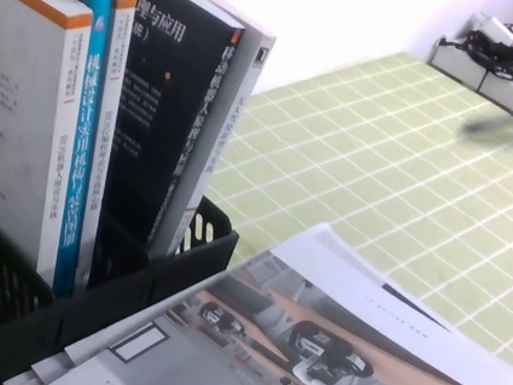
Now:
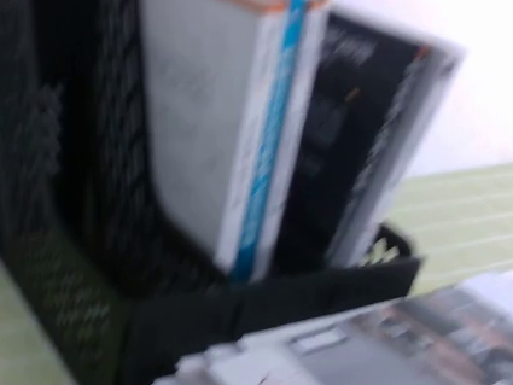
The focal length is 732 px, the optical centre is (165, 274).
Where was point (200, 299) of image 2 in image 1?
[21, 327]
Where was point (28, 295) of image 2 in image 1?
out of view
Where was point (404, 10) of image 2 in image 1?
out of view
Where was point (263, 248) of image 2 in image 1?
[86, 242]
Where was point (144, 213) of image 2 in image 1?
out of view
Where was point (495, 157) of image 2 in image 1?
[314, 68]
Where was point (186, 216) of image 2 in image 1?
[2, 219]
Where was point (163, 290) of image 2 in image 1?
out of view
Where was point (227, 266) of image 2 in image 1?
[50, 274]
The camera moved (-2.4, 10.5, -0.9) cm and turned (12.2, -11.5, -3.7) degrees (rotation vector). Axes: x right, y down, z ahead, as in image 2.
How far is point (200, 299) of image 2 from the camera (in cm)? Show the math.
In image 1: (21, 327)
Lens distortion: small
Corrected for the turn = (21, 327) rotated by (-12.2, 11.5, 3.7) degrees = (159, 481)
Disparity in y = 481 - 299 = 182 px
Pixels from centre = 481 - 274 = 207 px
Depth = (focal length * move down - pixels from centre * move ahead) / disparity = (732 * 10.5 - 207 * (-0.9)) / 182 = (7686 - (-186.3)) / 182 = 7872.3 / 182 = 43.3 cm
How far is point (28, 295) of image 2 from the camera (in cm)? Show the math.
In image 1: out of view, so can't triangulate
Depth ≈ 54.0 cm
